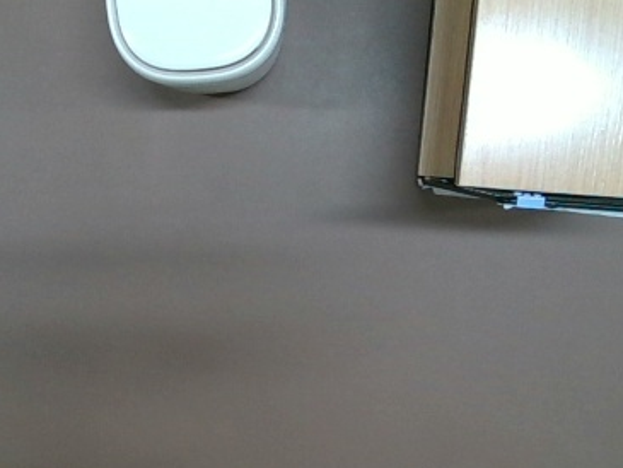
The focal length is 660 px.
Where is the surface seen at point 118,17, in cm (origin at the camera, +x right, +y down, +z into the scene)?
(-14.2, -15.9, 47.4)

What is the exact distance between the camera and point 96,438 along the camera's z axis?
0.652m

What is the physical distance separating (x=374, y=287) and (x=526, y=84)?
251 millimetres

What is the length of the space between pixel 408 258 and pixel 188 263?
0.212m

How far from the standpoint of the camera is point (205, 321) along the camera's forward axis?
2.105 feet

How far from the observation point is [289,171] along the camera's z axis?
2.058ft

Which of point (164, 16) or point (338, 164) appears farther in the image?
point (338, 164)

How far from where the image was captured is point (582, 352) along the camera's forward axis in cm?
65.5

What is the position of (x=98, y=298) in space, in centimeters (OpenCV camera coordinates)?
(-21.2, 6.4, 63.5)

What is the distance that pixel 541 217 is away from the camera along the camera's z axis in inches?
25.14

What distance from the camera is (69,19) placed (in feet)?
1.986

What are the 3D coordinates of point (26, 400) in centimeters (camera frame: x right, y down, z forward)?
(-29.1, 17.1, 64.5)

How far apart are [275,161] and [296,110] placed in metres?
0.051

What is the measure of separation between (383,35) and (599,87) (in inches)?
8.51

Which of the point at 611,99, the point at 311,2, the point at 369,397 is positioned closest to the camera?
the point at 611,99

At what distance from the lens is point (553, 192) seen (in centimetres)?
47.5

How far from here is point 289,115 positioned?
2.038 ft

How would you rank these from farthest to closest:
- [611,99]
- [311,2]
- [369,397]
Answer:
1. [369,397]
2. [311,2]
3. [611,99]

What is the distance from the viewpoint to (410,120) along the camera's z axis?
0.625 metres

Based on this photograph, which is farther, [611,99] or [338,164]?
[338,164]

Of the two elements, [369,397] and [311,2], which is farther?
[369,397]

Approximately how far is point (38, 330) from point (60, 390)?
0.065m

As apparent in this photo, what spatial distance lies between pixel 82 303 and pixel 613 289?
1.683 ft
